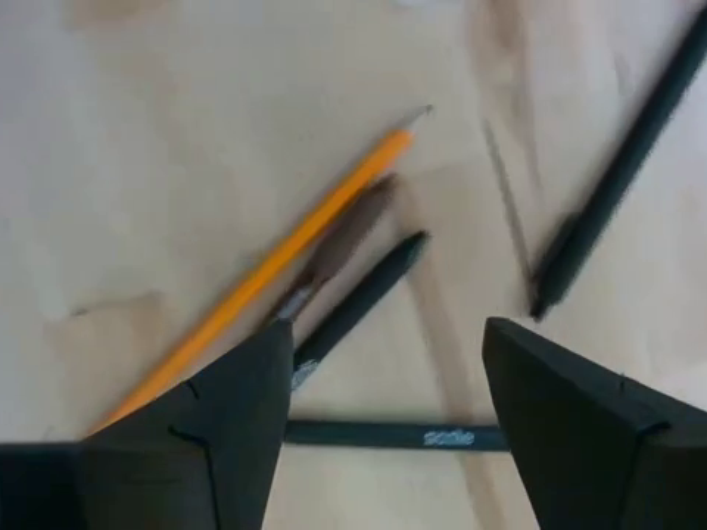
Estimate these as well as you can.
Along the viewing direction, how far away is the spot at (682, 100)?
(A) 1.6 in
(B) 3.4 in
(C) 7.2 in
C
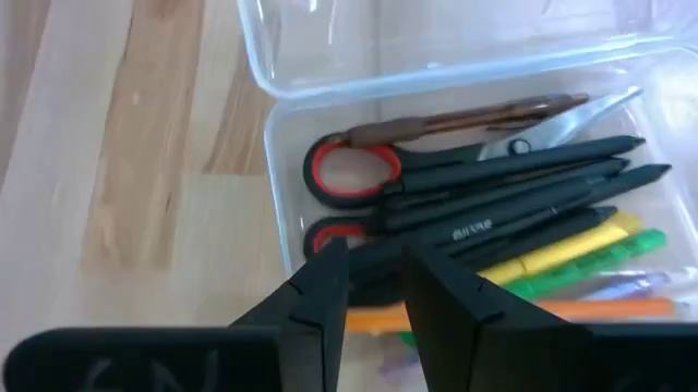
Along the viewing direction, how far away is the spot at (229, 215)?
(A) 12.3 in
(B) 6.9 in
B
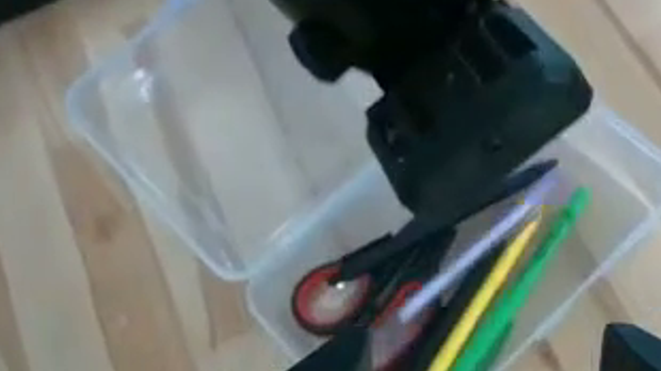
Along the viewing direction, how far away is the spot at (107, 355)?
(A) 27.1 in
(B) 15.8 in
B
